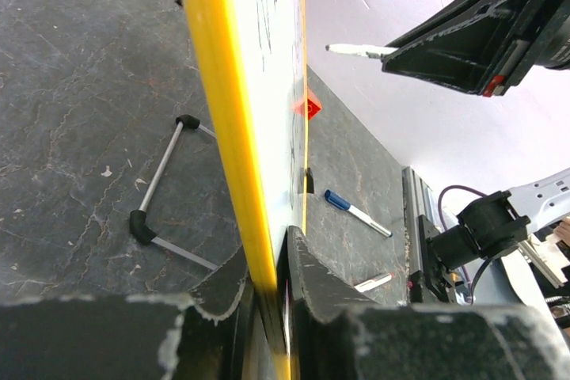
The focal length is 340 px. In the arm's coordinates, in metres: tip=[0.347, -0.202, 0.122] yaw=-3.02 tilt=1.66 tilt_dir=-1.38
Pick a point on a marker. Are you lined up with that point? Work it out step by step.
Marker: pixel (333, 198)
Spot straight below the gripper: (163, 327)
Gap right in the image: about 0.184 m
Gap up in the image: about 0.227 m
Image right, in the arm's axes = (cos(yaw), sin(yaw)) = (cos(-3.02), sin(-3.02)) = (-0.993, -0.121)
Image up, in the arm's axes = (-sin(yaw), cos(yaw)) = (0.121, -0.993)
Move = gap right * image right + gap up * image up = 0.184 * (-0.993, -0.121) + 0.227 * (0.121, -0.993) = (-0.155, -0.248) m
New position = tip + move = (0.347, -0.202) + (-0.155, -0.248) = (0.192, -0.450) m
Length of the move = sqrt((-0.155)^2 + (-0.248)^2) = 0.292 m
Lined up (within 0.02 m)? 0.292 >= 0.02, so no
